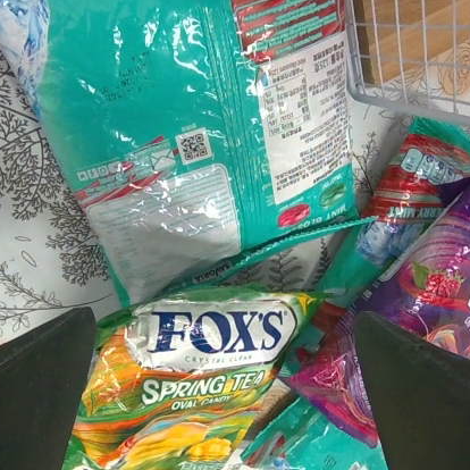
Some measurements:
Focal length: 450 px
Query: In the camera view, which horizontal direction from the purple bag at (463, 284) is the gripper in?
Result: left
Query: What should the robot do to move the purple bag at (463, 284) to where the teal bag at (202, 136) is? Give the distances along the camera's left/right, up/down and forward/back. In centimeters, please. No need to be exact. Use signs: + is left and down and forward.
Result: (13, -6, -6)
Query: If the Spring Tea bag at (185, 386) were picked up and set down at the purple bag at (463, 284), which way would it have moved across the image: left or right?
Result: right
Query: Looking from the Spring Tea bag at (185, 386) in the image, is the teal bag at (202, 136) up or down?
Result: up
